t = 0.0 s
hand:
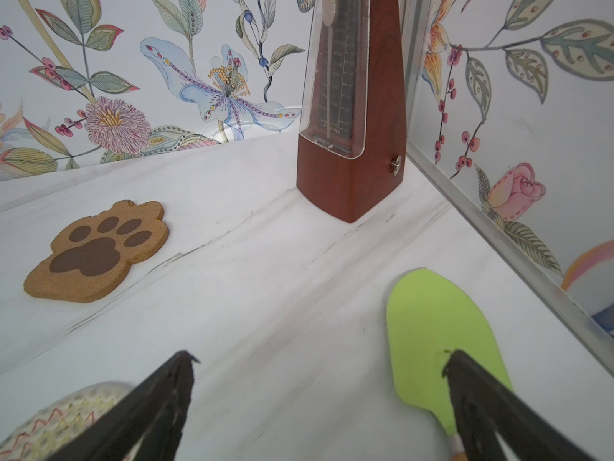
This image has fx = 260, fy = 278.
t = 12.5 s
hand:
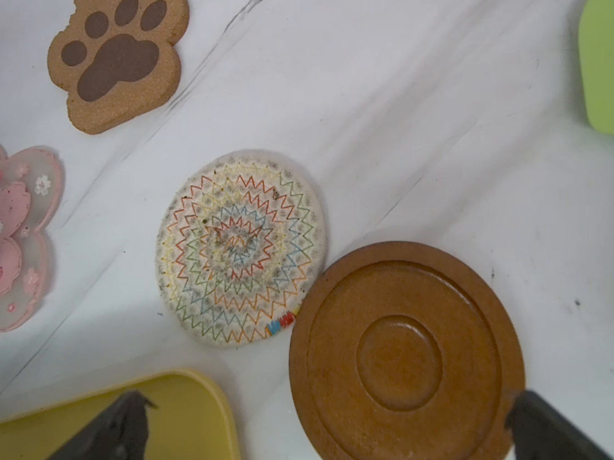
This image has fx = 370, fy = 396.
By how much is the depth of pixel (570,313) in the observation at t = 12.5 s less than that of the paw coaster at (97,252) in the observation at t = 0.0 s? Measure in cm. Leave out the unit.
8.9

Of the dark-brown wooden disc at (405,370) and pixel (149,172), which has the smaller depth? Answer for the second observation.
dark-brown wooden disc at (405,370)

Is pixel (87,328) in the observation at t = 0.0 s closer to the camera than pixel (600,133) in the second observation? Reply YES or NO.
NO

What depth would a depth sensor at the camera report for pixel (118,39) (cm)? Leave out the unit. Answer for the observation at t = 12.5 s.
27.0

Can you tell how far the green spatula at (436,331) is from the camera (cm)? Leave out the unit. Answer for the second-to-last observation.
17.9

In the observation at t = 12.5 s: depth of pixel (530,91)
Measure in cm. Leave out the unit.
19.0

